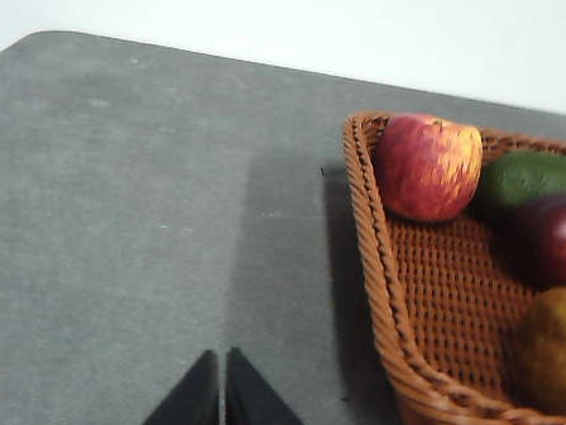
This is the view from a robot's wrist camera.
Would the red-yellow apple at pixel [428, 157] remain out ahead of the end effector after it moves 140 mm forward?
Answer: Yes
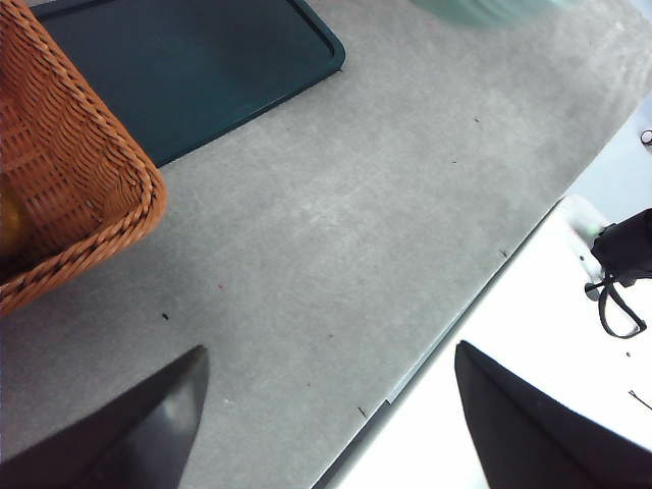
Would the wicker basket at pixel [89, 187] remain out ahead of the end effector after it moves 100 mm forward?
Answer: Yes
